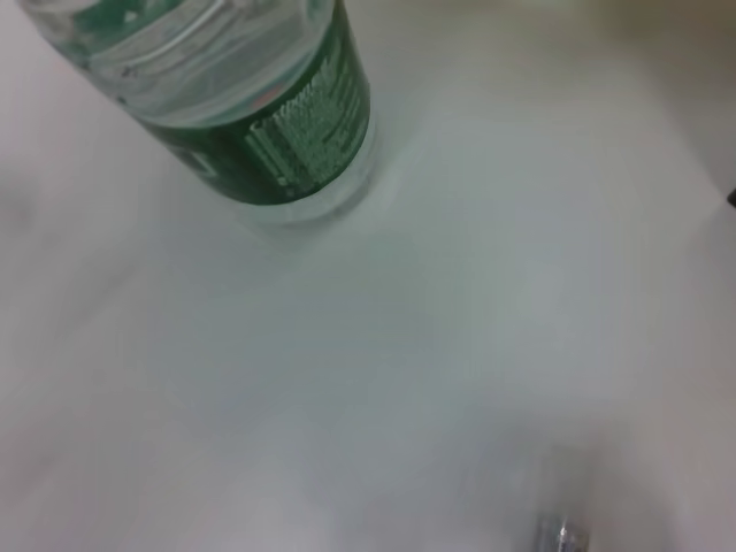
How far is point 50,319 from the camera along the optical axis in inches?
9.17

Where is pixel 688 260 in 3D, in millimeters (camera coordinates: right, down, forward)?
(93, -5, 209)

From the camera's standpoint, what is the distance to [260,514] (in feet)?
0.686

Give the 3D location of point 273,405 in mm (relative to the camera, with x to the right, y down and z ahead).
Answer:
(-32, 40, 216)

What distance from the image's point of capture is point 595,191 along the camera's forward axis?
0.217 m

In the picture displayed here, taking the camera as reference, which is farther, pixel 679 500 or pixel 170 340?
pixel 170 340

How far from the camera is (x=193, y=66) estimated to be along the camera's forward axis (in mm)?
133

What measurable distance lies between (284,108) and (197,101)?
0.020m

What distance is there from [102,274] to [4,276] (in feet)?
0.117

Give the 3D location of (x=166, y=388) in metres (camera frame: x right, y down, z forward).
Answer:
(-0.066, 0.035, 0.222)

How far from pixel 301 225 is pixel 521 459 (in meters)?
0.100

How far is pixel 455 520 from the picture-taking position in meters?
0.201

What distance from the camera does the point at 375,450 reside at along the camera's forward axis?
20.9 centimetres

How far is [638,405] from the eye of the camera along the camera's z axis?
0.661 ft

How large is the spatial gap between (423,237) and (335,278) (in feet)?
0.103

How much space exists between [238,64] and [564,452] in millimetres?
138

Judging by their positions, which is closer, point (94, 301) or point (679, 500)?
point (679, 500)

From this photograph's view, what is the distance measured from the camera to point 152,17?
0.399ft

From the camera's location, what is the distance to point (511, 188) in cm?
22.1

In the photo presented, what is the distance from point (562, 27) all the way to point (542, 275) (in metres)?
0.085
